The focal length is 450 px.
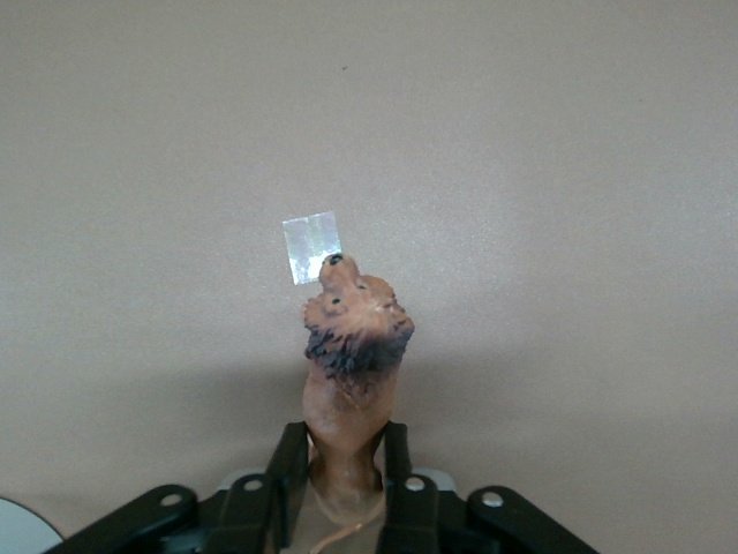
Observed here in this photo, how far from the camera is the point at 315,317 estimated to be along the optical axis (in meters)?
0.127

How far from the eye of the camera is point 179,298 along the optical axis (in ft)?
0.641

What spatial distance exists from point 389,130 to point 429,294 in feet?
0.255

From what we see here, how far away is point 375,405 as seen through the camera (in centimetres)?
13.5

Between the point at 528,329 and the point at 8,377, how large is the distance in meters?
0.227

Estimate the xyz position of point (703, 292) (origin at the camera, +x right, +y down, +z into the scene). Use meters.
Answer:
(0.154, 0.005, 0.206)

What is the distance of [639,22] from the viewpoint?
0.216 m

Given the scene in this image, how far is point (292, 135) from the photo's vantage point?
204mm

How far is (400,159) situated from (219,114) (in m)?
0.085

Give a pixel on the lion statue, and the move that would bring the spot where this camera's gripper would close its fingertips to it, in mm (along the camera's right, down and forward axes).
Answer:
(349,381), offset (4, -34, -37)

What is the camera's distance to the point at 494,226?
204 millimetres

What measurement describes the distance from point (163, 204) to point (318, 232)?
0.071 m

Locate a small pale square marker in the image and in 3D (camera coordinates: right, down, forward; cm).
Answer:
(313, 247), at (-2.6, -1.5, 19.9)

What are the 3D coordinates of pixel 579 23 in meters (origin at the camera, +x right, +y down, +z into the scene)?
(0.100, -0.125, 0.214)

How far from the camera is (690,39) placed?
0.708 feet

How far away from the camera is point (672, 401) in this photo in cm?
20.1
